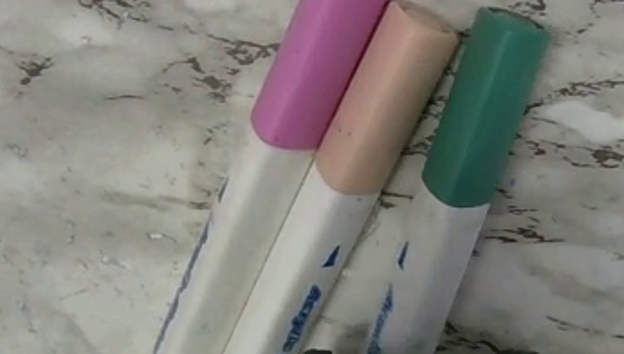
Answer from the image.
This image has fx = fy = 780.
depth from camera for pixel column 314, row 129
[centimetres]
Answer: 13.4cm.
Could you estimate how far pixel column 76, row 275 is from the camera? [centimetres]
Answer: 16.8cm.
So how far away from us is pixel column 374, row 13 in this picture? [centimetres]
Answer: 12.7cm.
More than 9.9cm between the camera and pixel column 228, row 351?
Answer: Yep.
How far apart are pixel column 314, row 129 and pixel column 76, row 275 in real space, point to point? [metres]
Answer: 0.065m.
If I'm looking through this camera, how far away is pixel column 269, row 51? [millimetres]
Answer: 140mm.
